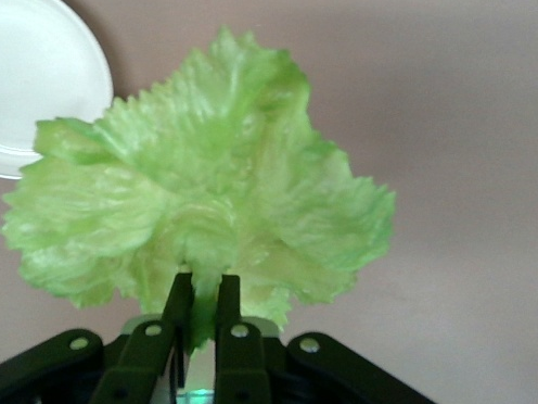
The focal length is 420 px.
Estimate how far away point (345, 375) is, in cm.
9.7
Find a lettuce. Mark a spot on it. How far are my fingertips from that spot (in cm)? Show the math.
Where the fingertips would meet: at (209, 300), depth ≈ 16.4 cm
Lettuce: at (202, 190), depth ≈ 15.0 cm
Ahead = object depth − fingertip depth = 15.0 − 16.4 = -1.4 cm
Right of the fingertips ≈ -0.2 cm
Down from the fingertips ≈ -4.4 cm
Total distance = √(ahead² + right² + down²) = √((-1.4)² + (-0.2)² + (-4.4)²) = 4.6 cm
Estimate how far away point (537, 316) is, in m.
0.58
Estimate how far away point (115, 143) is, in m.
0.14
